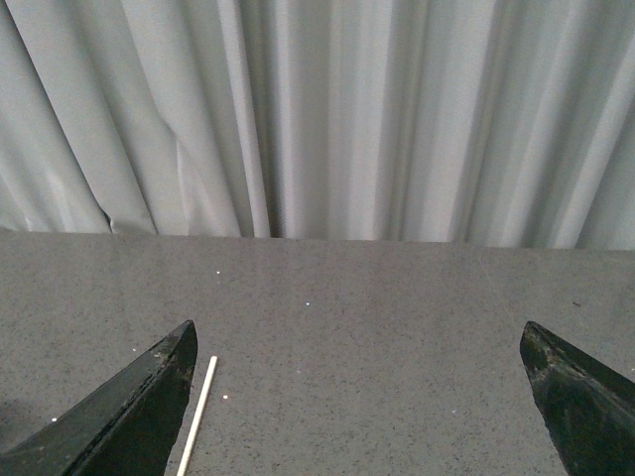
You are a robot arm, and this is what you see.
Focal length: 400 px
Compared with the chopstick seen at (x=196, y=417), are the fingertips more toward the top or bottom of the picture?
Top.
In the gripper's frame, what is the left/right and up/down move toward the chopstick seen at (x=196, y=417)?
Left 5.1 in / down 10.9 in.
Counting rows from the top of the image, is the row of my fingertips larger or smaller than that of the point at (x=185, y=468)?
Smaller.
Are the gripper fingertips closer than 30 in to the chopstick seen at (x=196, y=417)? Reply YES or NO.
YES.
